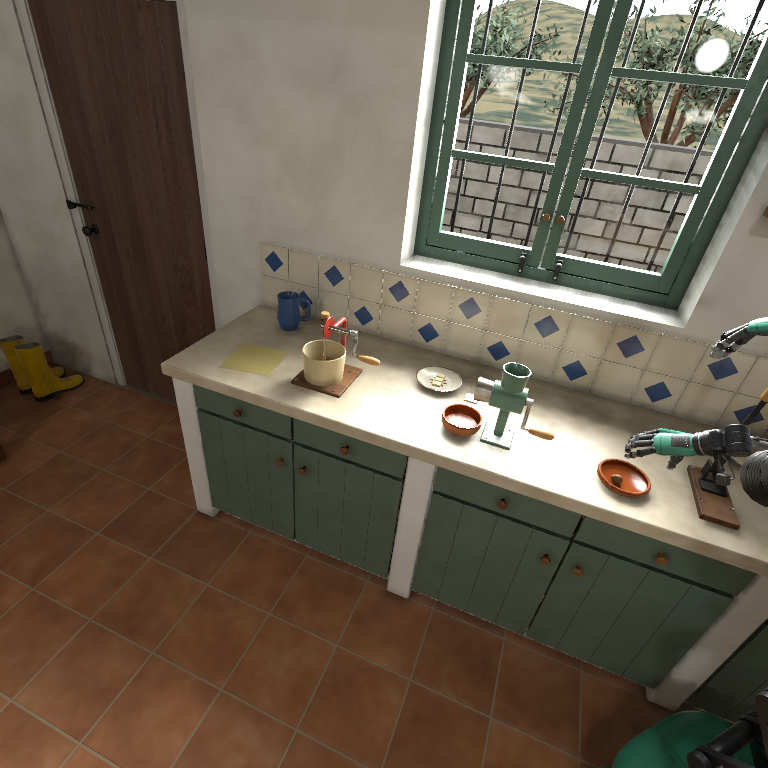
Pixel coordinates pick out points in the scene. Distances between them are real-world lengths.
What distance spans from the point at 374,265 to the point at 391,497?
3.094 ft

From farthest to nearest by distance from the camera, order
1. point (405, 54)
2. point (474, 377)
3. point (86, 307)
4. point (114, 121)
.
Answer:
point (86, 307) → point (114, 121) → point (474, 377) → point (405, 54)

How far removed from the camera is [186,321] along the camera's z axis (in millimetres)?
2526

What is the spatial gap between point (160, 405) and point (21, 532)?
1006mm

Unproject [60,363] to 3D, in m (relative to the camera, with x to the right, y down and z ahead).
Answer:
(-2.203, -0.140, 3.130)

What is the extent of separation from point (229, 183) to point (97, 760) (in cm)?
211.2

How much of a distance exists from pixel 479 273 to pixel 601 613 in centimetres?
132.3

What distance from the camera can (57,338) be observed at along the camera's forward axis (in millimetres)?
3001

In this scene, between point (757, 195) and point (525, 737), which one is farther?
point (525, 737)

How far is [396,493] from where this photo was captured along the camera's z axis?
165.3 cm

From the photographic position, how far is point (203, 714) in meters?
1.540

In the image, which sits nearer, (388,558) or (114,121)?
(388,558)

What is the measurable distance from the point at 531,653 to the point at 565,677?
137 mm

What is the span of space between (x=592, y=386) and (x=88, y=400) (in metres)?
2.851

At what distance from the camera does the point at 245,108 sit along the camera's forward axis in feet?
5.889

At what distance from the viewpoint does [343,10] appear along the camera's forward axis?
4.966 feet

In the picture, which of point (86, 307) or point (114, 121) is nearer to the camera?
point (114, 121)

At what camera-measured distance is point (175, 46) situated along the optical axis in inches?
71.00

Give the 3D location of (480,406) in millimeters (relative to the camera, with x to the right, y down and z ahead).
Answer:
(354, 83, 1687)

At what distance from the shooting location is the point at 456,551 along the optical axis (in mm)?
1686

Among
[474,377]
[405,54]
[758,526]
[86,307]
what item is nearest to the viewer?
[758,526]

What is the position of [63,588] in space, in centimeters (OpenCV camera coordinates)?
(-129.1, 82.3, 185.1)

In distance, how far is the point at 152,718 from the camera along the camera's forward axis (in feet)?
4.977
